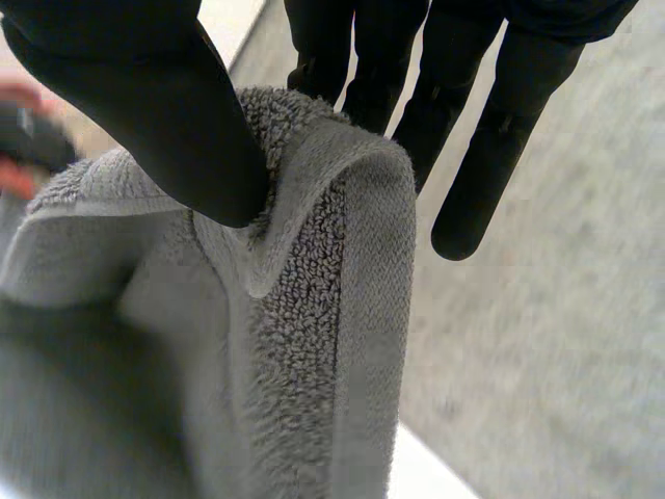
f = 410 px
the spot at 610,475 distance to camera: 20.9 inches.
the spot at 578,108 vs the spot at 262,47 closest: The spot at 578,108.
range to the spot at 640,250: 20.9 inches.
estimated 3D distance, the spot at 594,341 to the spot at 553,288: 3.4 inches.
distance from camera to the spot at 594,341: 21.6 inches.
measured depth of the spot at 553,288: 22.8 inches.
